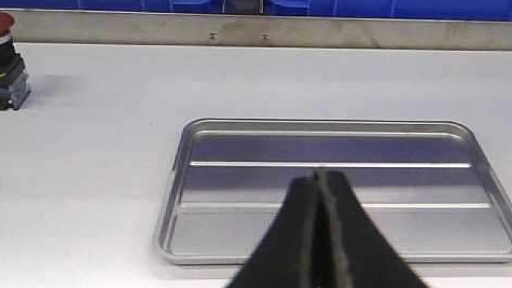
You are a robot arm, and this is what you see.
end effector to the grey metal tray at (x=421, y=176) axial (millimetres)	248
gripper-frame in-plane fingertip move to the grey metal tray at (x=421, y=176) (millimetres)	right by 79 / down by 144
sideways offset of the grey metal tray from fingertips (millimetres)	right by 79
